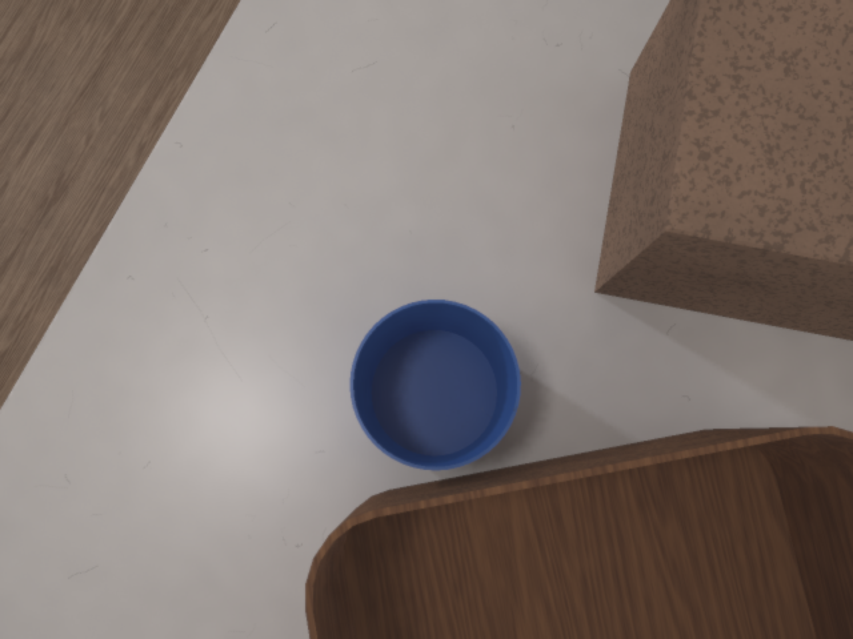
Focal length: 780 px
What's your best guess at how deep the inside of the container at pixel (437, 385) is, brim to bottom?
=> about 0.047 meters
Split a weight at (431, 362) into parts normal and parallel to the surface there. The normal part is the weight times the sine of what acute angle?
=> about 90 deg
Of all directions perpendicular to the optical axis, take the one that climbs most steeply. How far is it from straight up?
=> about 82 deg
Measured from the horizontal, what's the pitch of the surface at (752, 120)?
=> about 0 deg
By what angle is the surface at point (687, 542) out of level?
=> about 0 deg
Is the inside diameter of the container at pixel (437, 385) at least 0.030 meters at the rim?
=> yes
